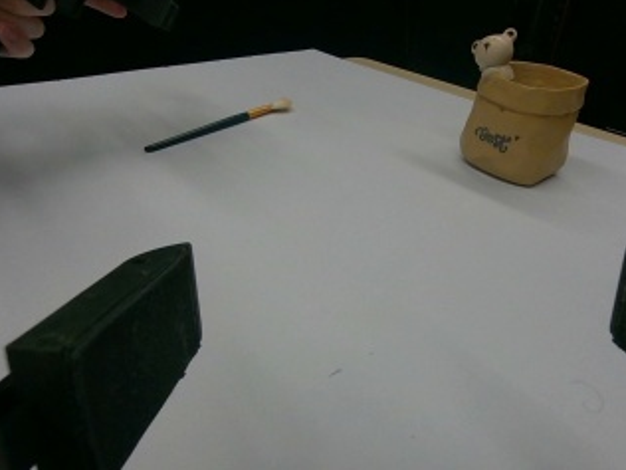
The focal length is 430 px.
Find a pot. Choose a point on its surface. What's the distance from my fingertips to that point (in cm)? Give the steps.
Where the fingertips would meet: pixel (401, 256), depth ≈ 11.2 cm
Pot: pixel (523, 117), depth ≈ 30.9 cm
Forward = object depth - fingertip depth = 30.9 - 11.2 = 19.7 cm
Right of the fingertips ≈ 10.3 cm
Down from the fingertips ≈ -8.8 cm
Straight-line distance = √(forward² + right² + down²) = √(19.7² + 10.3² + (-8.8)²) = 23.9 cm
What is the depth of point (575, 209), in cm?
31.1
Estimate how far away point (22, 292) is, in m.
0.218
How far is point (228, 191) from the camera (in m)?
0.311
